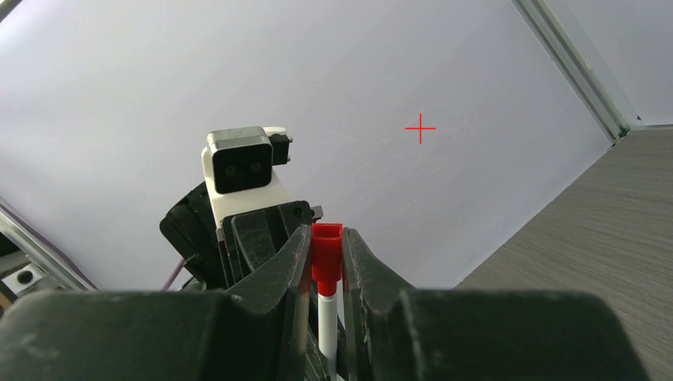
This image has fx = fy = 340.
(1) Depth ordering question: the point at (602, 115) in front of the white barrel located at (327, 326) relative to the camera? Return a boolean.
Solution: False
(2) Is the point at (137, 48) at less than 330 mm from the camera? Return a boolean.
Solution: False
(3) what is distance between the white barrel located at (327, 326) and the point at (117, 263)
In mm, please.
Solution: 682
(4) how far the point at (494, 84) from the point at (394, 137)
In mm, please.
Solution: 232
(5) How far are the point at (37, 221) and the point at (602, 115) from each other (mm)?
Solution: 1154
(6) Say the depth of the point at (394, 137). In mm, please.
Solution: 690
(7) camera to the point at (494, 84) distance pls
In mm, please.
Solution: 690
